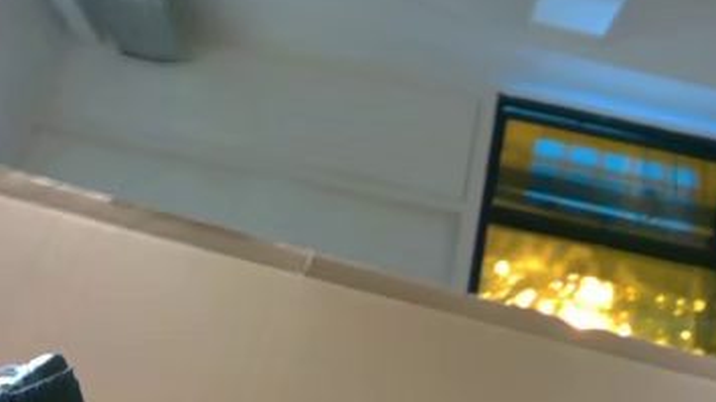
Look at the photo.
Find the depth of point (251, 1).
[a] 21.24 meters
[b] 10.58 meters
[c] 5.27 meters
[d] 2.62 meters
d
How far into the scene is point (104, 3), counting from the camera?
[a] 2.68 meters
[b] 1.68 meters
a
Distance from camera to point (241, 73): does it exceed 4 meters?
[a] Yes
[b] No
b
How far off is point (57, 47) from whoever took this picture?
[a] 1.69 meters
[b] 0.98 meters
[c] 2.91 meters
c
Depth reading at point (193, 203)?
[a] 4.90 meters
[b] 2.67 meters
b
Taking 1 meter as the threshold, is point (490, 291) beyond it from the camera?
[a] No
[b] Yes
b
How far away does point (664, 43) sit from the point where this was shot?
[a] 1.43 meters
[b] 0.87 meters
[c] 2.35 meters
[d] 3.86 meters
c
